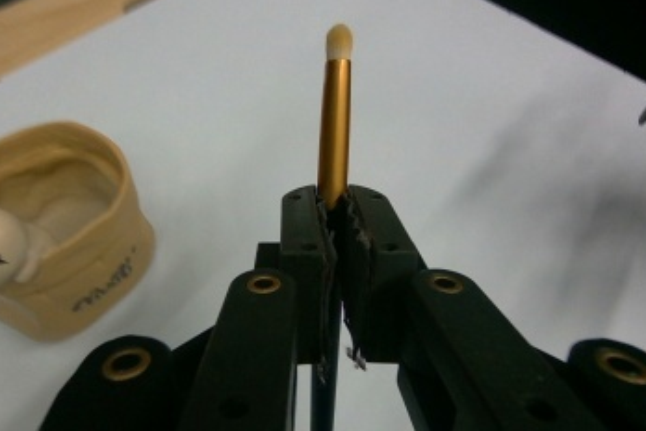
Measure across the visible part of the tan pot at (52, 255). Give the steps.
Actual size ~ 10.0 cm
Edge pixels: (2, 322), (82, 124)
Apparent size = sqrt((82 - 2)**2 + (322 - 124)**2) = 214 px
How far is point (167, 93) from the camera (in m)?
0.302
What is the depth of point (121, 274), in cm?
19.7
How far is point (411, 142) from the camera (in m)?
0.312
